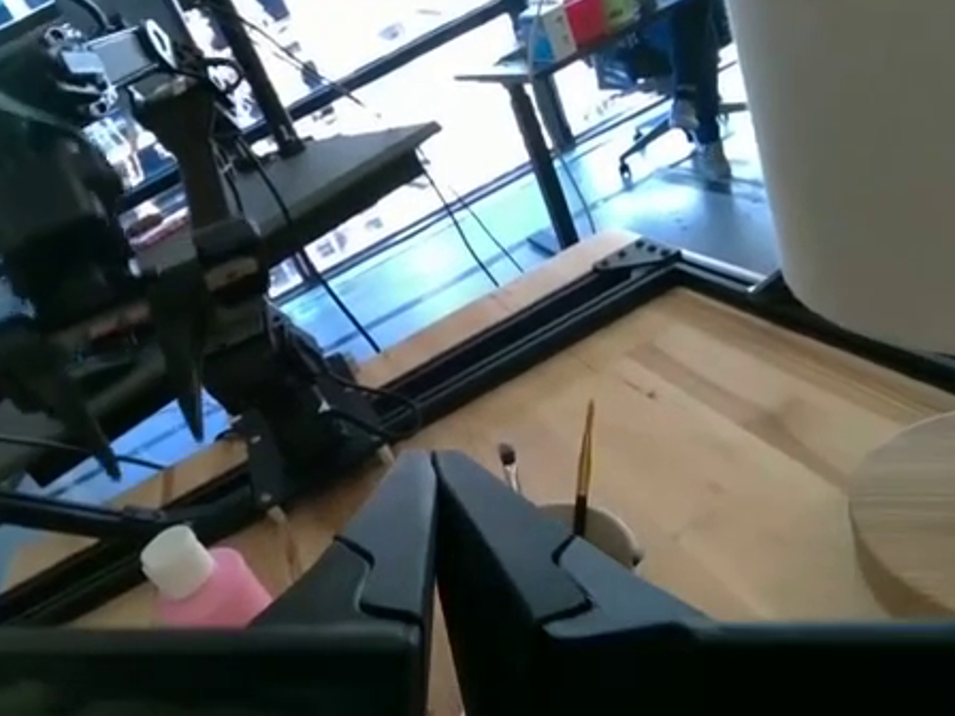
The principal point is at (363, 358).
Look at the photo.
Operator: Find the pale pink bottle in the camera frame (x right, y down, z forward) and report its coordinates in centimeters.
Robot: (-7.5, 11.1, 31.7)
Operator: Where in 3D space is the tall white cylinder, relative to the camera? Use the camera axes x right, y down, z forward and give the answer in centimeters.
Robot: (13.1, -7.7, 17.4)
